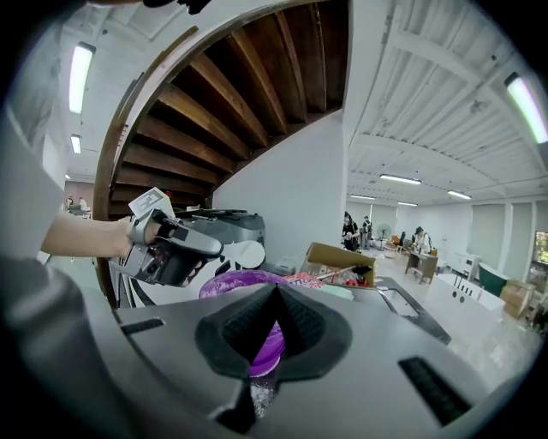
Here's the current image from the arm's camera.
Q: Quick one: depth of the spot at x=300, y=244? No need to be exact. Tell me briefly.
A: The depth at the spot at x=300, y=244 is 1.6 meters.
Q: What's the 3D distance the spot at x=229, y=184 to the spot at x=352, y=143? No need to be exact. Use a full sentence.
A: In the real scene, the spot at x=229, y=184 and the spot at x=352, y=143 are separated by 2.0 meters, point to point.
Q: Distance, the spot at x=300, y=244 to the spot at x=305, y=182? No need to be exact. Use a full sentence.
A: Taking depth into account, the spot at x=300, y=244 and the spot at x=305, y=182 are 0.8 meters apart.
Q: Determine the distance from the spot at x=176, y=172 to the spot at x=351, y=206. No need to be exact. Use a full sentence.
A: The distance separating the spot at x=176, y=172 and the spot at x=351, y=206 is roughly 5.3 meters.
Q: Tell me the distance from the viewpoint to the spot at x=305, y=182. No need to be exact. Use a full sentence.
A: Looking through the camera, the spot at x=305, y=182 is about 1.5 meters away.
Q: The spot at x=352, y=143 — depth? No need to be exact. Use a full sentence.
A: The range from the camera to the spot at x=352, y=143 is 1.7 meters.
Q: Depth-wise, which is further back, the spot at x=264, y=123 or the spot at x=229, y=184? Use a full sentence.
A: Between the spot at x=264, y=123 and the spot at x=229, y=184, the more distant from the lens is the spot at x=229, y=184.
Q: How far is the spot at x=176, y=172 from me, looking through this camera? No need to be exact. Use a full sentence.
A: The estimated depth of the spot at x=176, y=172 from the camera is 1.1 meters.
